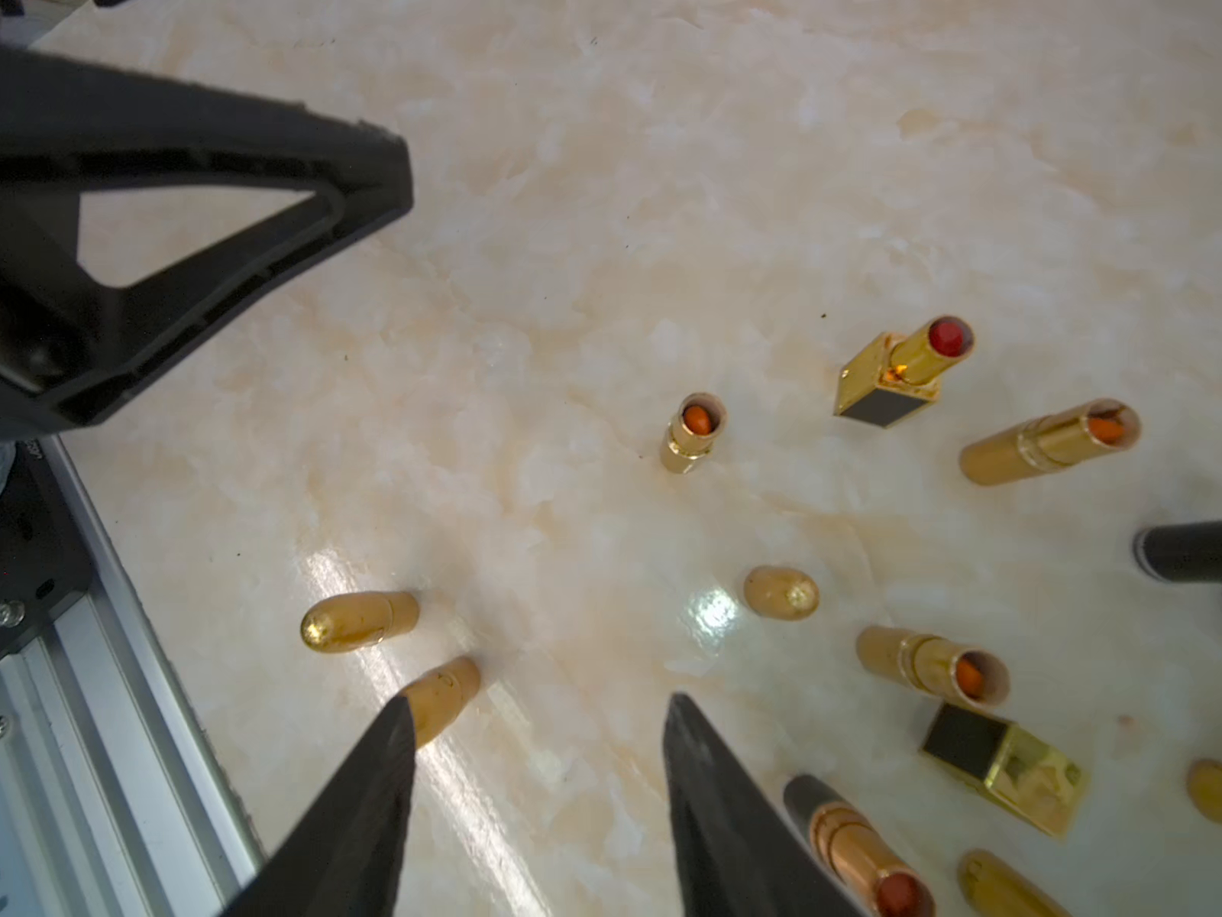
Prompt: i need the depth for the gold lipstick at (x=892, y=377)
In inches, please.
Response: It's roughly 7.7 inches from the lens.

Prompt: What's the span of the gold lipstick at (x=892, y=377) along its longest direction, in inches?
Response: It's 2.3 inches long.

